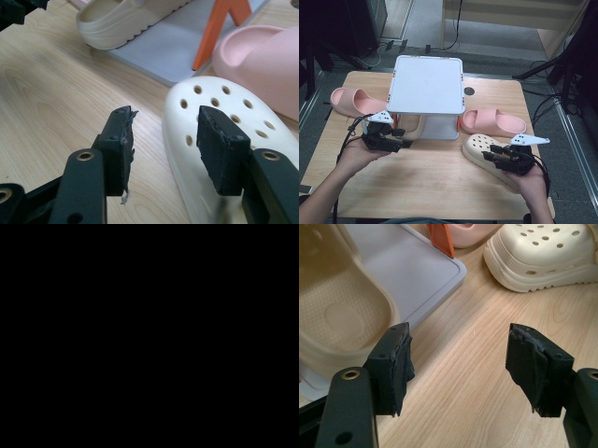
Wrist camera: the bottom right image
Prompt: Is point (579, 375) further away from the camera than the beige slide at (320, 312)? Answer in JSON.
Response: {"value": false}

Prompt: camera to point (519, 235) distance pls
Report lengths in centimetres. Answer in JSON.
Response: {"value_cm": 25.6}

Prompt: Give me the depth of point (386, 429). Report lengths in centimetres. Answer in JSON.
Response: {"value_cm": 17.5}

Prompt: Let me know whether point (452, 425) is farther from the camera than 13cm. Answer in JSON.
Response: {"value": true}

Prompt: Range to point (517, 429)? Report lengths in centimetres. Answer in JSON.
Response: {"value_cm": 20.5}

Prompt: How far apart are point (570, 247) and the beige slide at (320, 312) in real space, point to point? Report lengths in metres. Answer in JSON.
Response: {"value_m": 0.304}

